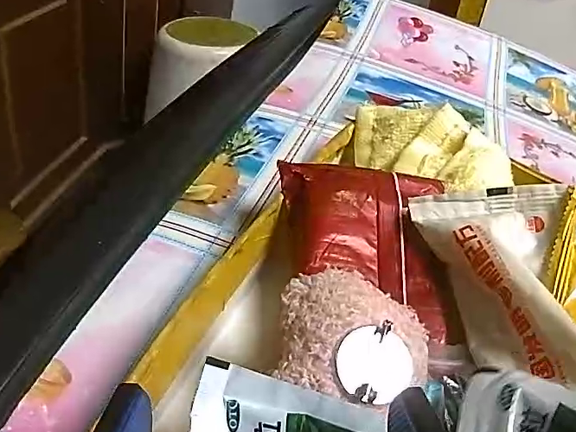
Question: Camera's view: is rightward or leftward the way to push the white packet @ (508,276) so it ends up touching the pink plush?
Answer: Leftward

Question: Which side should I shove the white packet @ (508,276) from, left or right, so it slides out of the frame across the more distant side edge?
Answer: Right

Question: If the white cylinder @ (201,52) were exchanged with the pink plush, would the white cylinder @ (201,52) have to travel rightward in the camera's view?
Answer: Yes

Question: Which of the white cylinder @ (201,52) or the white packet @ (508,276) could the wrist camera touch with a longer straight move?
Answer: The white cylinder

